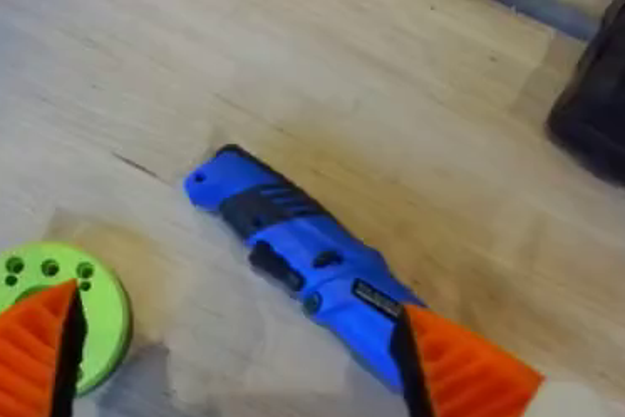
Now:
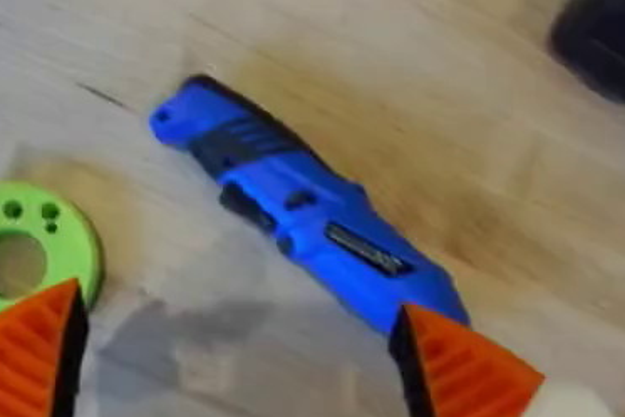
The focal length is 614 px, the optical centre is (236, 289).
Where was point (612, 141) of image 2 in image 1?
[613, 221]
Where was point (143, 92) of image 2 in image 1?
[175, 164]
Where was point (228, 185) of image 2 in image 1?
[258, 243]
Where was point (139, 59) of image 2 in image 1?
[173, 135]
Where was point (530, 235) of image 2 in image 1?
[539, 307]
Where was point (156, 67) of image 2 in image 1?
[188, 143]
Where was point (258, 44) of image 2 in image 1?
[282, 125]
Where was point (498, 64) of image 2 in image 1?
[503, 149]
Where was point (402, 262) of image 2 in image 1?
hidden
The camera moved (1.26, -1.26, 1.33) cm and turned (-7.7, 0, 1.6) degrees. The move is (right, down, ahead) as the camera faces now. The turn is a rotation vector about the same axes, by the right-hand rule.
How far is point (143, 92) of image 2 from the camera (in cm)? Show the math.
Match in image 1: (175, 164)
Lens distortion: small
Without the rotation = (175, 164) rotated by (7.7, 0, -1.6) degrees = (168, 77)
Shift in x = 168 - 143 = 25 px
Pixels from centre = 168 - 236 = -68 px
Depth = (focal length * move right - pixels from centre * move ahead) / shift = (614 * 1.26 - (-68) * 1.33) / 25 = (773.64 - (-90.44)) / 25 = 864.08 / 25 = 34.6 cm
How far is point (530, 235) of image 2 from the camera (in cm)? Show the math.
Match in image 1: (539, 307)
Lens distortion: small
Without the rotation = (539, 307) rotated by (7.7, 0, -1.6) degrees = (540, 216)
Shift in y = 216 - 235 = -19 px
Pixels from centre = 216 - 289 = -73 px
Depth = (focal length * move down - pixels from centre * move ahead) / shift = (614 * (-1.26) - (-73) * 1.33) / (-19) = (-773.64 - (-97.09)) / (-19) = -676.55 / (-19) = 35.6 cm
